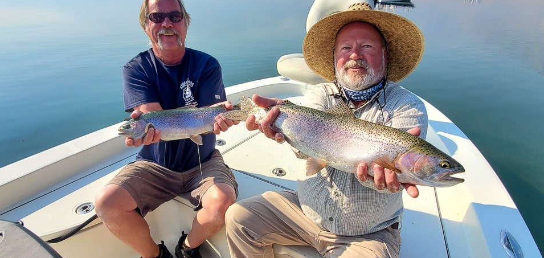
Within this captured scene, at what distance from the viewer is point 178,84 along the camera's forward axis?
3205mm

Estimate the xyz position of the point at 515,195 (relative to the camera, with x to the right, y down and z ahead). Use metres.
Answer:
(4.48, 1.23, 5.84)

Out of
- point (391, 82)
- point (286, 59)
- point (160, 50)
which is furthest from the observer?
point (286, 59)

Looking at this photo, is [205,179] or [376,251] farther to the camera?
[205,179]

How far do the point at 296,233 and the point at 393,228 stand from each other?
2.53 ft

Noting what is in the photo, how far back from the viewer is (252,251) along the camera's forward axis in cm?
245

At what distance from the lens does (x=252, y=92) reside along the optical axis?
6.05 m

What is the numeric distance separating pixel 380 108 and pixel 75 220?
9.98ft

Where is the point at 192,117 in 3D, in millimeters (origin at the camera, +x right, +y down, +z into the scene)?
(-769, -111, 2821)

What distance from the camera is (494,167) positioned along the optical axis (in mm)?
6802

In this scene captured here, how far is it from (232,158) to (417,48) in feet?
8.33

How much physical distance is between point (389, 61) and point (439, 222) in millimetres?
1673

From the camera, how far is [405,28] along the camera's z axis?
2.59 m

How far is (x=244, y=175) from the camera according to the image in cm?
366

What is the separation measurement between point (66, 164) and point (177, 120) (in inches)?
73.0

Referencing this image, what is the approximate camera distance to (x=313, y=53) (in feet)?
10.1

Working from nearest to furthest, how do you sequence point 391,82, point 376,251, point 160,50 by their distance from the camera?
point 376,251, point 391,82, point 160,50

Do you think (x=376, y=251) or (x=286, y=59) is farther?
(x=286, y=59)

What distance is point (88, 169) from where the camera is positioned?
3756 millimetres

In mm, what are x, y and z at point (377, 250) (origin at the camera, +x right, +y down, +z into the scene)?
(741, 862, 2165)

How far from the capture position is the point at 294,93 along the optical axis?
22.1 feet

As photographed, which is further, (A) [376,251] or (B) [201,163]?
(B) [201,163]

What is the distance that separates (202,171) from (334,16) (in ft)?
6.47
